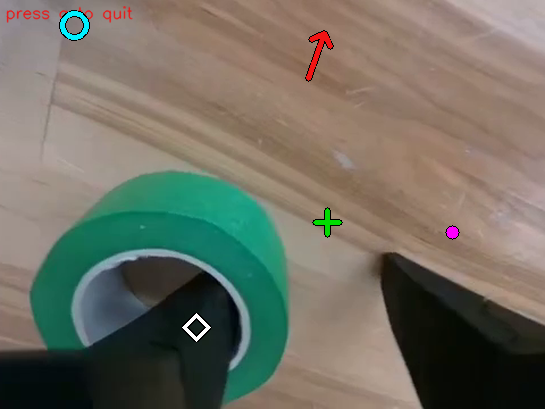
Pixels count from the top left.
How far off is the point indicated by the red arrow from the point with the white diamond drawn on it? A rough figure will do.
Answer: Roughly 72 millimetres
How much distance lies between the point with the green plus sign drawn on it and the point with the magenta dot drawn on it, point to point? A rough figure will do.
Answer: Roughly 40 millimetres
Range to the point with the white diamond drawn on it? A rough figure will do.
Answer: Roughly 65 millimetres
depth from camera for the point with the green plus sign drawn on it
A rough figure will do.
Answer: Roughly 110 millimetres
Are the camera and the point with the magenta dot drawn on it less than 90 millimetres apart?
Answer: No
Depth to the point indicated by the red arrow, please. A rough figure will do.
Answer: Roughly 88 millimetres
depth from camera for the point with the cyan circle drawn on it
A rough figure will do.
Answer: Roughly 86 millimetres
